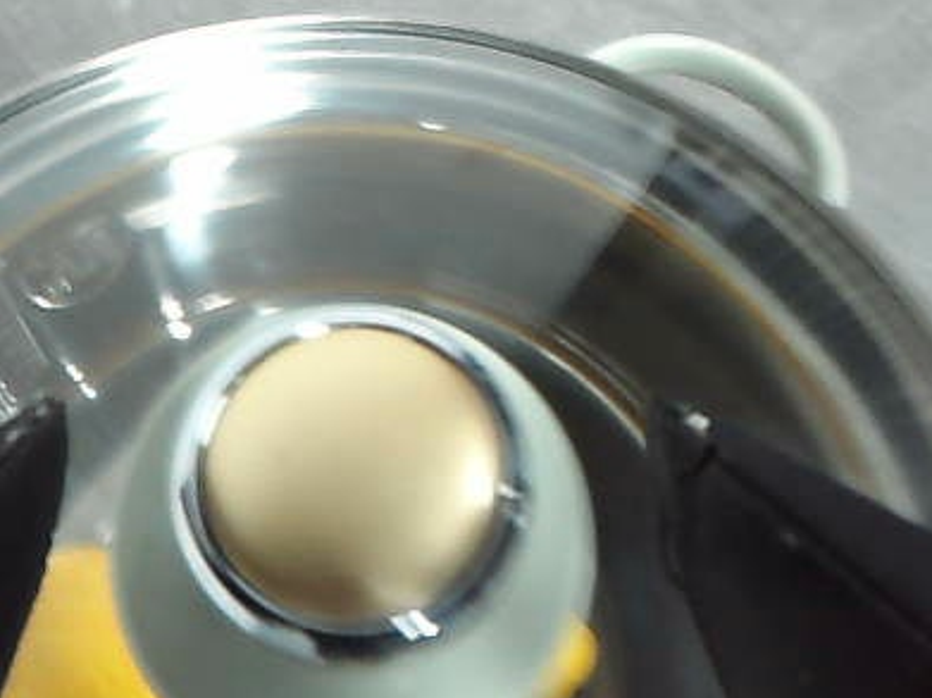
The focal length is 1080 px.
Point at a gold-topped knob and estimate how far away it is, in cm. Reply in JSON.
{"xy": [353, 460], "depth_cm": 14.1}
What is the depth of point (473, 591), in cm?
13.4
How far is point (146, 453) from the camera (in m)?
0.16
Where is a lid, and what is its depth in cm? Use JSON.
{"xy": [210, 179], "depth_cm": 24.7}
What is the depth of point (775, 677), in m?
0.10
